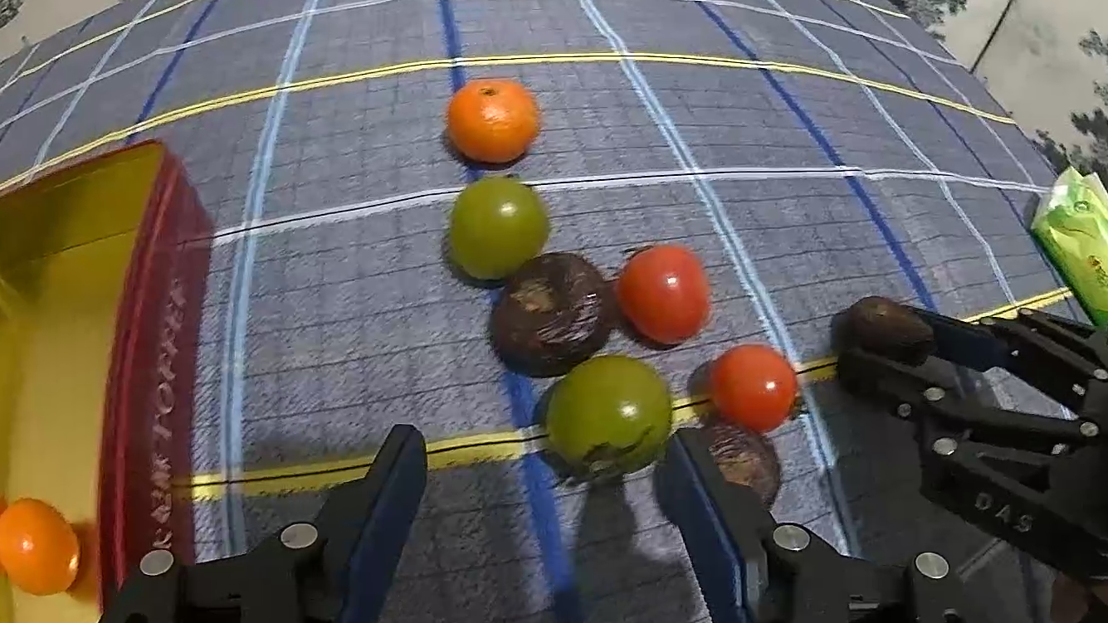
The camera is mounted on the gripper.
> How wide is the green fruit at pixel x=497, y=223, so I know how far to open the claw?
3.6 cm
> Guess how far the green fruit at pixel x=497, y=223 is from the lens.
16.4 cm
